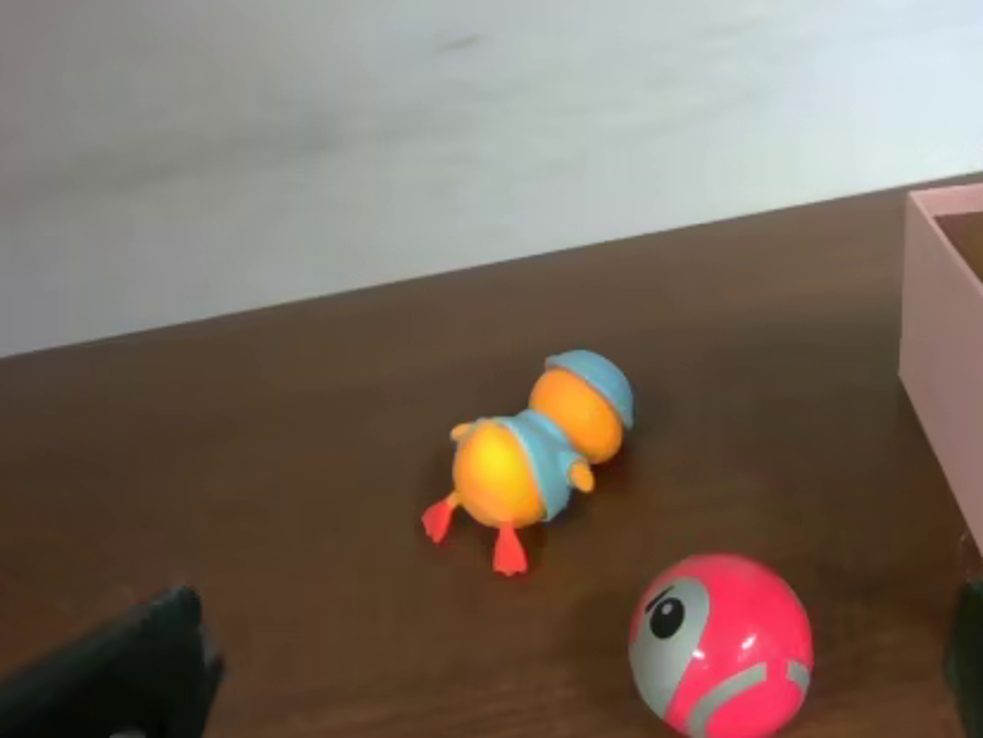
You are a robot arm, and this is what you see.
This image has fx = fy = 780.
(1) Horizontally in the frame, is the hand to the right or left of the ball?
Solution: left
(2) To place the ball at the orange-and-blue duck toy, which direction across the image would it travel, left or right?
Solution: left
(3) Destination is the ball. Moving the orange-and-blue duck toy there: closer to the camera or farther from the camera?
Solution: closer
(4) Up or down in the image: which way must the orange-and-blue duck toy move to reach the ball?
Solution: down
